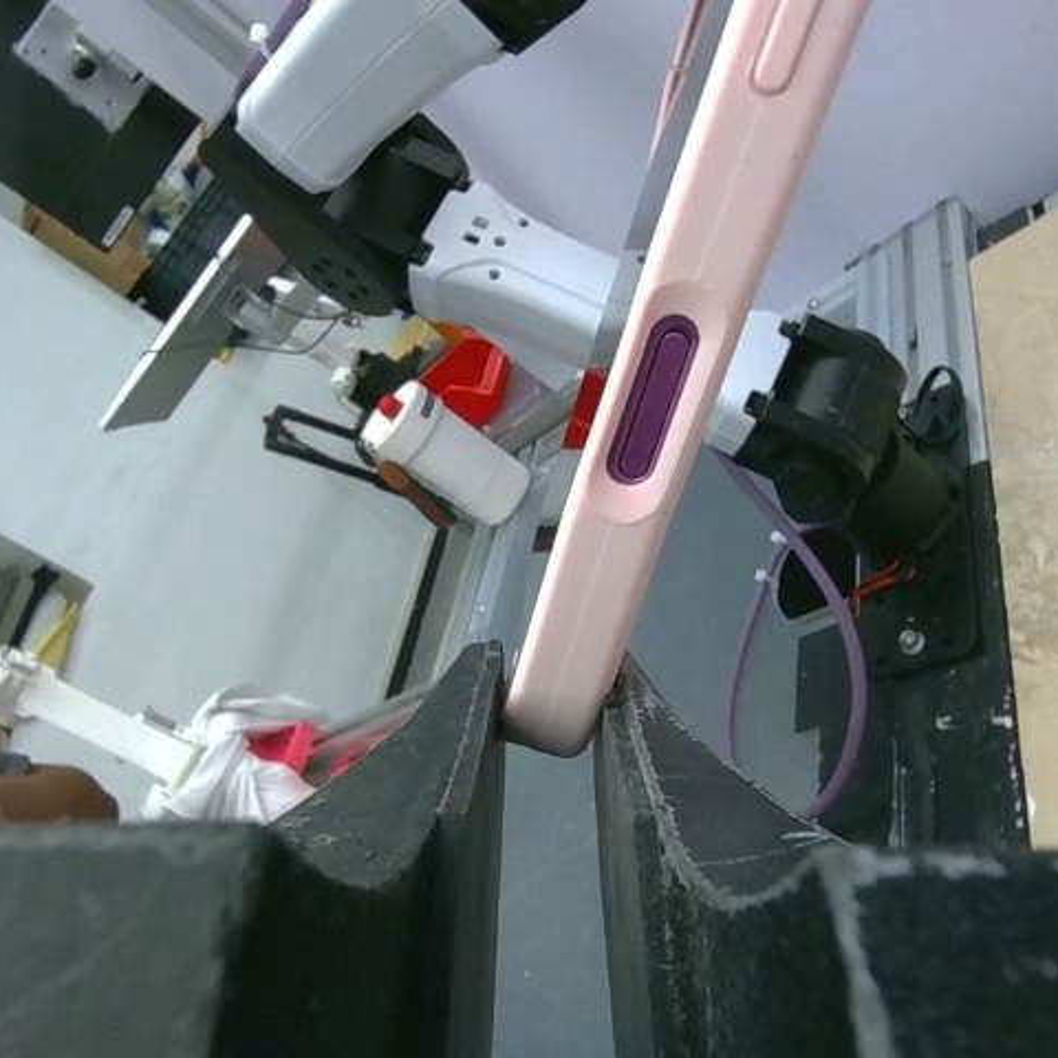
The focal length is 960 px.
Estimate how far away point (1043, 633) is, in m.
0.473
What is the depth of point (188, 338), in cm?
120.9
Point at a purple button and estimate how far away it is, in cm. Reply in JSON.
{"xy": [646, 397], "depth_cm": 10.5}
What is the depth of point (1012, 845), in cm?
42.6
